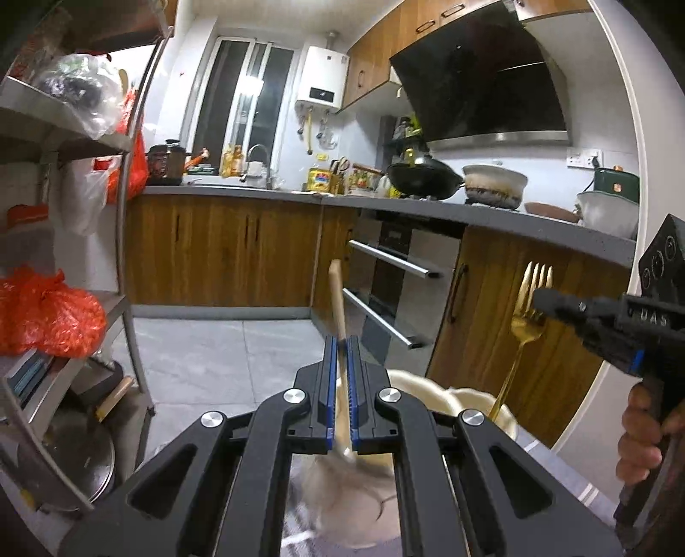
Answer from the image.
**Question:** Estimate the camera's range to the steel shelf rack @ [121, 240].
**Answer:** 52.6 centimeters

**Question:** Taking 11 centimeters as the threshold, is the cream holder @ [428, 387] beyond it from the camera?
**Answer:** yes

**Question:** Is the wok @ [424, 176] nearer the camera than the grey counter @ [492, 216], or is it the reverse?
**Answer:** the grey counter

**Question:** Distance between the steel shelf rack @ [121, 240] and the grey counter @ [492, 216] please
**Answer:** 90.9 centimeters

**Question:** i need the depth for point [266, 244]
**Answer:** 146.0 centimeters

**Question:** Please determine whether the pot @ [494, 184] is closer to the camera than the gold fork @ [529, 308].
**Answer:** no

